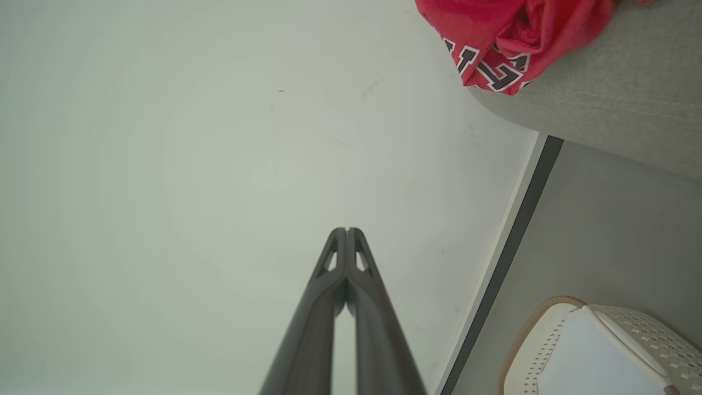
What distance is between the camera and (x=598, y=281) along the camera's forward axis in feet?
1.543

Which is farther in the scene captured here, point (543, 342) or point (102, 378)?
point (102, 378)

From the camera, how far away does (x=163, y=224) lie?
601 mm

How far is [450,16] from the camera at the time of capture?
0.194 m

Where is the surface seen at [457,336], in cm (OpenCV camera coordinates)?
(33.4, 35.5, 80.6)

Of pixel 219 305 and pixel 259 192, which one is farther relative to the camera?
pixel 219 305

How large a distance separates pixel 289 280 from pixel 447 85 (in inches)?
22.37

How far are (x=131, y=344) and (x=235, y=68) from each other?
0.830 meters

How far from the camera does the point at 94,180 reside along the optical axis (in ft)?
1.791

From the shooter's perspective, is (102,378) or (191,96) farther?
(102,378)

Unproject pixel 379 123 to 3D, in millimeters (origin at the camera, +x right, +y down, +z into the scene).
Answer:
(61, -194, 527)

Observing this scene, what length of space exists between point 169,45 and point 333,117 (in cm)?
31.2

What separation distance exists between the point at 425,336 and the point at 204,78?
33.49 inches

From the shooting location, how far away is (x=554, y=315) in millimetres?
410

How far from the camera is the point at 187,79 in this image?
1.563ft

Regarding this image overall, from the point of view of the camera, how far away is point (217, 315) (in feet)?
2.388

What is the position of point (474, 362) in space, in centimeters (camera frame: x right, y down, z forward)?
(39.5, 44.5, 81.8)

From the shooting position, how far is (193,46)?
1.489 feet

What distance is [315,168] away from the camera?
22.07 inches

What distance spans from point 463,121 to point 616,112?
388 mm

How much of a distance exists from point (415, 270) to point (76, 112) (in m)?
0.804

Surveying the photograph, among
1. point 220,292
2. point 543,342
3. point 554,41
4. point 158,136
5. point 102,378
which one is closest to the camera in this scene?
point 554,41

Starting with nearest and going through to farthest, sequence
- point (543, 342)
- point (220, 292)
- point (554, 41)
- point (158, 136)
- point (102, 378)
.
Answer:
point (554, 41) < point (543, 342) < point (158, 136) < point (220, 292) < point (102, 378)
